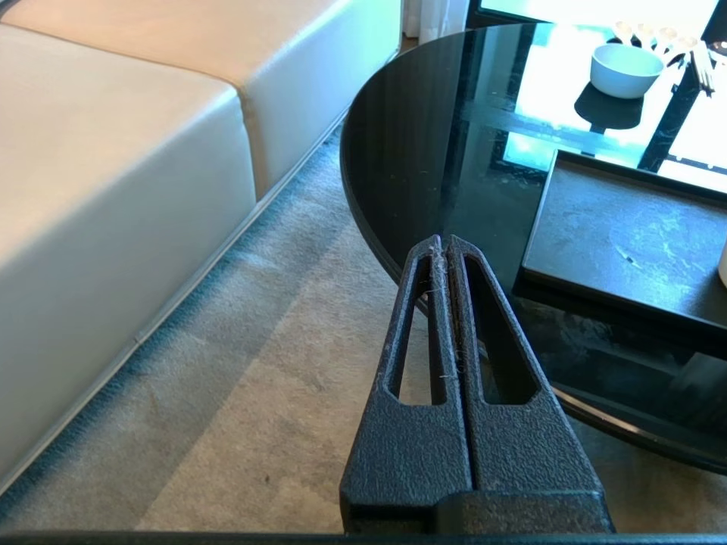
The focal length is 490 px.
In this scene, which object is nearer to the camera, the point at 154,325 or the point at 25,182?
the point at 25,182

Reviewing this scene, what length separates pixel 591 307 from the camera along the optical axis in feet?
1.571

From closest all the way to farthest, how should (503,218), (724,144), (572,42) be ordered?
(503,218), (724,144), (572,42)

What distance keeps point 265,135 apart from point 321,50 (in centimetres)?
26.9

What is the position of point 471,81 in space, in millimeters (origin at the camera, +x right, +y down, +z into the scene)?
(179, -317, 814)

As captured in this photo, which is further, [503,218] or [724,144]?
[724,144]

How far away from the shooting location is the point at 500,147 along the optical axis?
679mm

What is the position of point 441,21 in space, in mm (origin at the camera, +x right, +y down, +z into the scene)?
(329, -1055, 2069)

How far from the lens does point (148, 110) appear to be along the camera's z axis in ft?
2.522

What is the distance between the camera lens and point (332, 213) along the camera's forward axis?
50.38 inches

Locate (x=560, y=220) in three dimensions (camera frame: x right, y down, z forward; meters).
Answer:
(0.230, -0.060, 0.561)

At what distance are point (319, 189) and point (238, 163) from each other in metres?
0.408

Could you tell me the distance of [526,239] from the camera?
0.550 metres

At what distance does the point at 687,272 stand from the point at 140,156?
69.2 centimetres

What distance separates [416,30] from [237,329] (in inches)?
66.46

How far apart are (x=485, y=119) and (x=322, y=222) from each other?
604mm

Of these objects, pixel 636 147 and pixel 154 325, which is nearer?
pixel 636 147

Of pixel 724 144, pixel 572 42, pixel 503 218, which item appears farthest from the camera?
pixel 572 42

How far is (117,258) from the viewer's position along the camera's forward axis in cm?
70.1

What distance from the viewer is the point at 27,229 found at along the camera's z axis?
0.574 metres

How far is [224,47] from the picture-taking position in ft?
3.110

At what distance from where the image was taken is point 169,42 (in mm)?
961

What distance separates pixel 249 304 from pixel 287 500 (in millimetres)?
433
